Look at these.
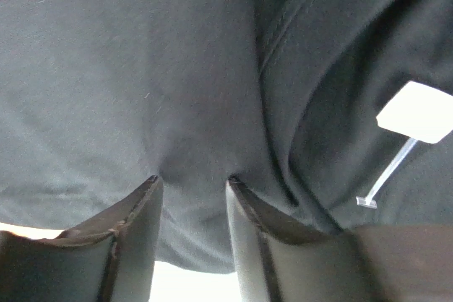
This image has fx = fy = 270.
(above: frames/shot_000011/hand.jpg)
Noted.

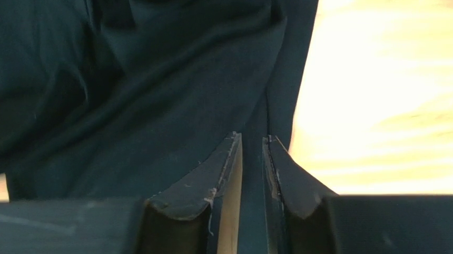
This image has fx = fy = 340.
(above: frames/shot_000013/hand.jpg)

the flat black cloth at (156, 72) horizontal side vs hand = left
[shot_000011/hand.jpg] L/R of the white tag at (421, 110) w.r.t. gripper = right
